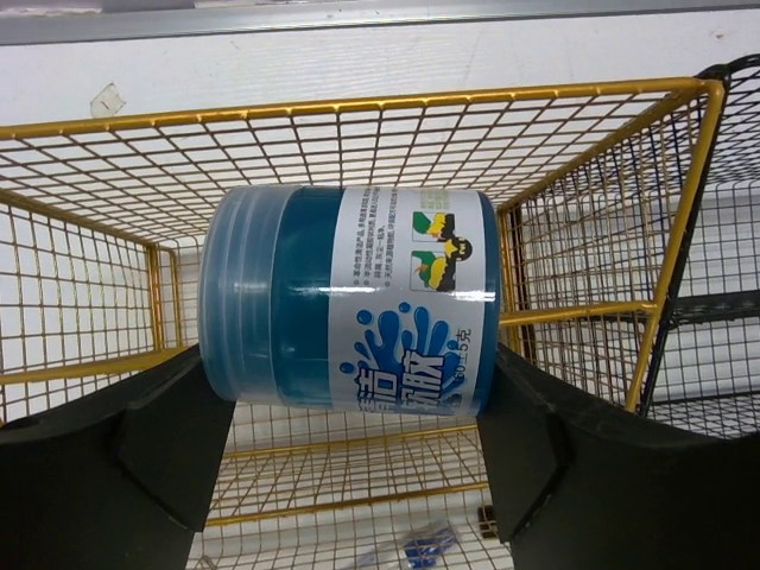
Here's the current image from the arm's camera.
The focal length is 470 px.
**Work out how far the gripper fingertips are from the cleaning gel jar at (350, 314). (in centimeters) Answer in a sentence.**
The cleaning gel jar at (350, 314) is 4.8 cm away.

